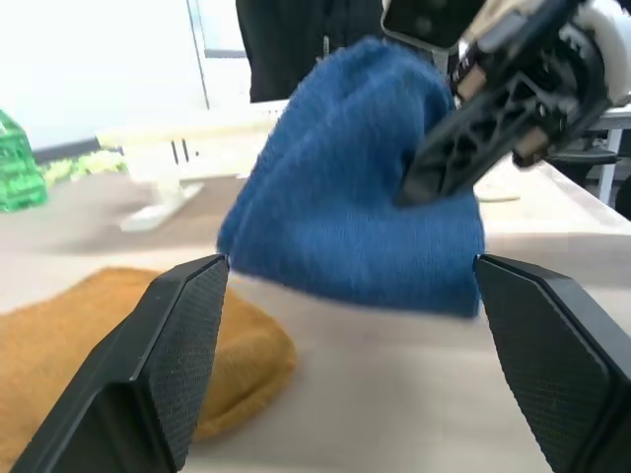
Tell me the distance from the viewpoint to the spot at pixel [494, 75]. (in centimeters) 14.2 centimeters
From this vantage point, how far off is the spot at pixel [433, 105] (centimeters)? 13.8 centimeters
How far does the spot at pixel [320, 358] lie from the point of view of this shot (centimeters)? 18.1 centimeters
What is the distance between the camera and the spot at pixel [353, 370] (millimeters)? 171 millimeters
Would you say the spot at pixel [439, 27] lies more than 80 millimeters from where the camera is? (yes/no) Yes
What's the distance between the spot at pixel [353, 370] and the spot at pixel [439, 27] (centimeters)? 16.1 centimeters
